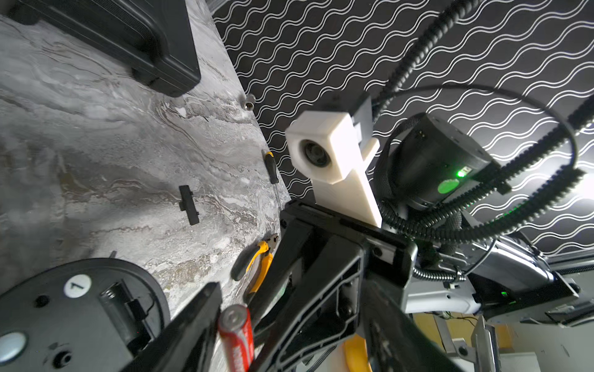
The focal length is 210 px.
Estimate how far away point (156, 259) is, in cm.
24.1
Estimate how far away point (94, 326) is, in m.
0.139
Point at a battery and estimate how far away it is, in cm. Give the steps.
Position in the image: (234, 319)
Endpoints: (221, 340), (252, 336)
Size in the image = √((252 − 221)² + (340 − 336)²) = 31 px
Actual size ≈ 1.3 cm
Depth = focal length × actual size ÷ size in the image = 210 × 1.3 ÷ 31 = 8.8 cm
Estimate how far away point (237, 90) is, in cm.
58.9
